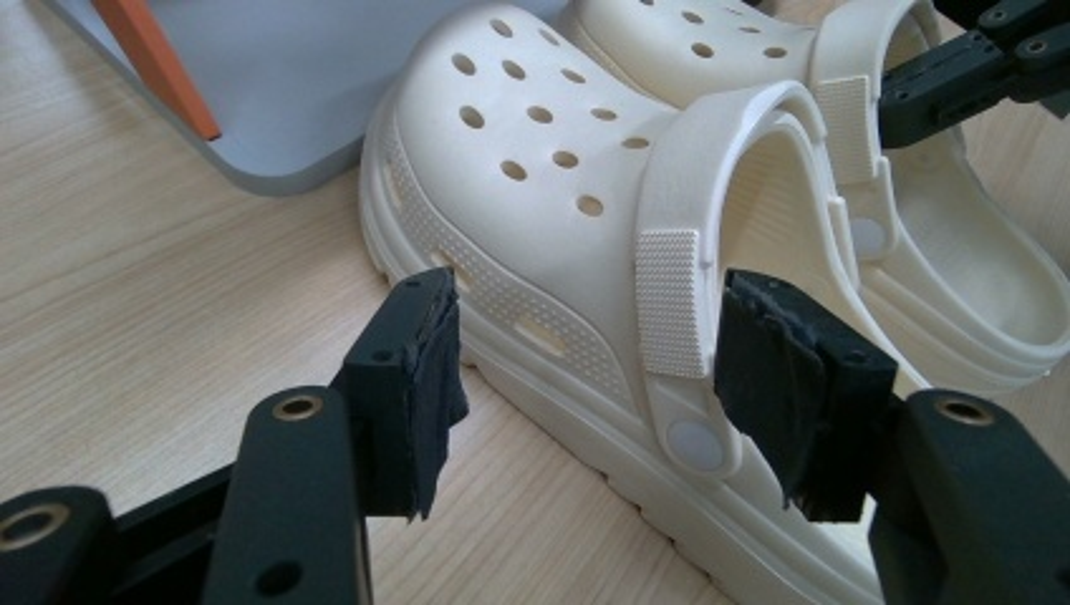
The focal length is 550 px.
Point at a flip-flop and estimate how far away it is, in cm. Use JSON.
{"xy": [589, 195], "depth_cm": 15.5}
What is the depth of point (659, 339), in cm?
13.6
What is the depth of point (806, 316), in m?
0.08
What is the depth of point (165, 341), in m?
0.18
